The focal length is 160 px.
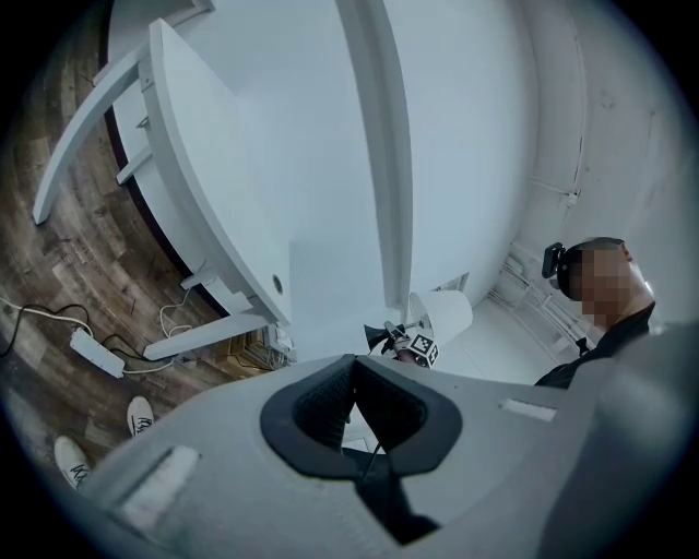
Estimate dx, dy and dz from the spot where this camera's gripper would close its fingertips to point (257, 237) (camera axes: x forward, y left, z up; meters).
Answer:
(0.308, 0.273, 0.155)

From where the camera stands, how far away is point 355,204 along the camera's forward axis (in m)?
0.88

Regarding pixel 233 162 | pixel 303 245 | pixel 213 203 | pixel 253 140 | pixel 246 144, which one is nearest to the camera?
pixel 213 203

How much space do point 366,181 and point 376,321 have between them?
1.27 meters

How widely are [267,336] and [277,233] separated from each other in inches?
27.62

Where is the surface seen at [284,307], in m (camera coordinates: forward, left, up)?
(0.452, 0.195, -0.097)

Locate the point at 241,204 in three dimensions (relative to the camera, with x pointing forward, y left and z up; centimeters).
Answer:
(36.4, 28.6, 18.0)

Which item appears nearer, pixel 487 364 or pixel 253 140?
pixel 253 140

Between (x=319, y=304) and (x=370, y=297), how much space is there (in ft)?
1.42

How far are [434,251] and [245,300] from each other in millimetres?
1360

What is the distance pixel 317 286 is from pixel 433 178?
0.98m

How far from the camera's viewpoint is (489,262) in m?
1.51

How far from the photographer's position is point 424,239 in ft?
3.29

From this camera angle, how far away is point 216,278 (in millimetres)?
844

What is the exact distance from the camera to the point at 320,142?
0.65 metres

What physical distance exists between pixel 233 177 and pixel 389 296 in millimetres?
1363

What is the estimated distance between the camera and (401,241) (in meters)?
1.09

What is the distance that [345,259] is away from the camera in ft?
3.51

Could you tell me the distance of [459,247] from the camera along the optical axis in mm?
1176

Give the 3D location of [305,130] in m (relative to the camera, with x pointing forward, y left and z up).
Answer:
(0.594, 0.213, 0.651)

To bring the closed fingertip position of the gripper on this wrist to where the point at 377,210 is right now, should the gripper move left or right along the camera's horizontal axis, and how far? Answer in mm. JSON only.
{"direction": "right", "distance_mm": 141}

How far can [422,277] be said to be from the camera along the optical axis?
1.22 meters

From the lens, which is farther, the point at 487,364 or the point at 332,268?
the point at 487,364

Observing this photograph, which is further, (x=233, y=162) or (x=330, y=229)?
(x=330, y=229)

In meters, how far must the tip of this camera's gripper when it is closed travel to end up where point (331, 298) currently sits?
1.15

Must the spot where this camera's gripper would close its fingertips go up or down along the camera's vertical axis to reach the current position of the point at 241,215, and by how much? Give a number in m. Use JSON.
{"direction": "up", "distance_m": 0.197}

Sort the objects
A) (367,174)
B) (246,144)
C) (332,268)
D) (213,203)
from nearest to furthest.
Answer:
(213,203), (246,144), (367,174), (332,268)
